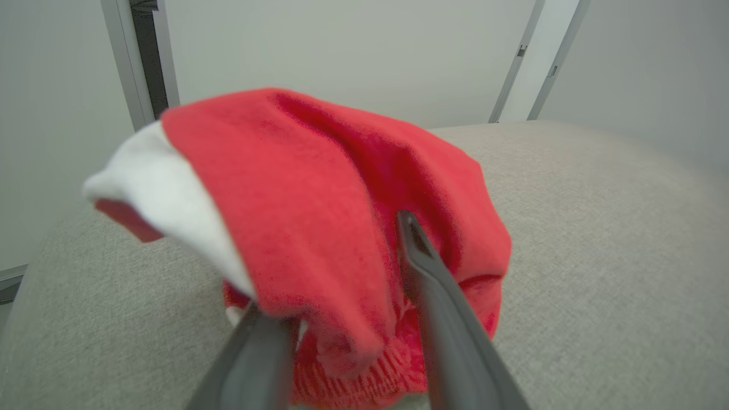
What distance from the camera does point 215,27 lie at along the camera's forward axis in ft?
1.44

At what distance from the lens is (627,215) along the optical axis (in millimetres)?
265

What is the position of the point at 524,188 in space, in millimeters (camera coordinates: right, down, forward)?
(167, -15, 284)

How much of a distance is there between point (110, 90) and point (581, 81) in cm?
107.2

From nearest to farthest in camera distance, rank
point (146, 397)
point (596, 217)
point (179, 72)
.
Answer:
point (146, 397), point (596, 217), point (179, 72)

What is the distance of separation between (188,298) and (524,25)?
1.19m

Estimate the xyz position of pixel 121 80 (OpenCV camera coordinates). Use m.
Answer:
(-0.359, -0.186, 0.404)

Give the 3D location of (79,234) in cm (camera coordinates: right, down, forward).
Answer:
(-21.4, 2.3, 20.3)

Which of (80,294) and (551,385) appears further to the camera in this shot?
(80,294)

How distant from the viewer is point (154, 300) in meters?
0.15

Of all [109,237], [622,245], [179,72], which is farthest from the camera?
[179,72]

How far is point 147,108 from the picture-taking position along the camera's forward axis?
0.45 m

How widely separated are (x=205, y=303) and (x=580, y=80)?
1.01m

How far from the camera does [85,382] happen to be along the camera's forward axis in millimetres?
121

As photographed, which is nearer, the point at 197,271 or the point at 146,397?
the point at 146,397

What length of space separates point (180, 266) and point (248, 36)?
0.46 meters

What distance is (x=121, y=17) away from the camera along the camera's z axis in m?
0.37

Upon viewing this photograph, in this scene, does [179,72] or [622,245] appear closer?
[622,245]

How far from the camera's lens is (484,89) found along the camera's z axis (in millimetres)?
990

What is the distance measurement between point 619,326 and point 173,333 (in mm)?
248

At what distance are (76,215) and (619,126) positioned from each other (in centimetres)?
106.6

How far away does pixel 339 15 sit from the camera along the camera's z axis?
54.8cm

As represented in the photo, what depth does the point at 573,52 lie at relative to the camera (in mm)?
758
